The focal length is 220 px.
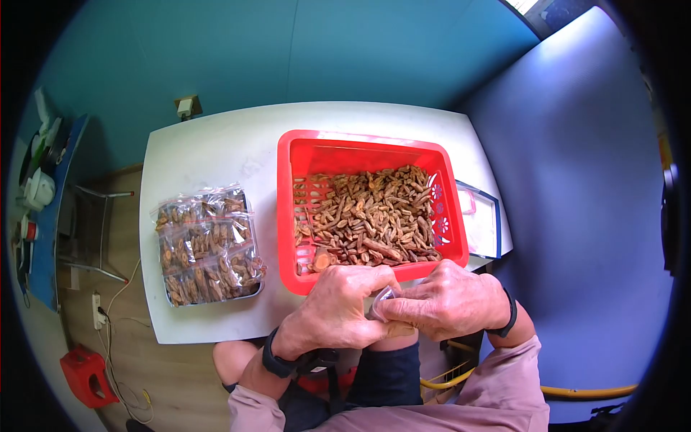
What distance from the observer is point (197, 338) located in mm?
308

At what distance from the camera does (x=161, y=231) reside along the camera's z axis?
0.929 ft

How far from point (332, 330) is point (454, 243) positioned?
0.260 metres

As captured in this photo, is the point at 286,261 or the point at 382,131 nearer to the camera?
the point at 286,261

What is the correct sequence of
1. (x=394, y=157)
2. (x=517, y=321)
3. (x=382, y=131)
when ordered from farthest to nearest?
(x=382, y=131), (x=394, y=157), (x=517, y=321)

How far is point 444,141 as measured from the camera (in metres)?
0.534

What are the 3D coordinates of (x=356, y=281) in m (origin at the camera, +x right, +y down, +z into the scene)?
(0.013, 0.055, 0.193)

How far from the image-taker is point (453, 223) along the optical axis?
13.35 inches

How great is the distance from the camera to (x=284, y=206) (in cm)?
27.2

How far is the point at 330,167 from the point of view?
38.9 cm

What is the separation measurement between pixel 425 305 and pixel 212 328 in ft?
1.191

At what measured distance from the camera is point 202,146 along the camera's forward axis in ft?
1.280

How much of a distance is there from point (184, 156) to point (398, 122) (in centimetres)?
52.5

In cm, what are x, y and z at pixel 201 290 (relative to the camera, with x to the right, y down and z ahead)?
(-21.1, 10.6, 27.1)

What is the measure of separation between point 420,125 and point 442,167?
0.241 meters

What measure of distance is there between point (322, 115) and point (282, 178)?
266 millimetres

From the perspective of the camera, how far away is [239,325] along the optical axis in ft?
1.098

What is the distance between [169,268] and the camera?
0.897 feet

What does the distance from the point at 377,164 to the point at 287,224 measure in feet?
0.703

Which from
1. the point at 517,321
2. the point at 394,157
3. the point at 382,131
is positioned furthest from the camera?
the point at 382,131

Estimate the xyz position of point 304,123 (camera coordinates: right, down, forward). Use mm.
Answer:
(-82, -213, 449)

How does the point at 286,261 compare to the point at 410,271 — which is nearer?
the point at 286,261
